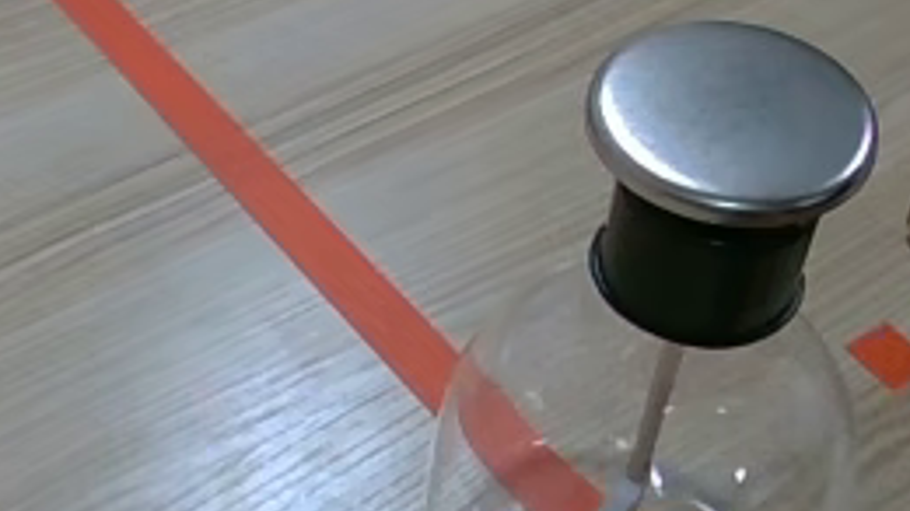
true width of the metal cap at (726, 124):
5 centimeters
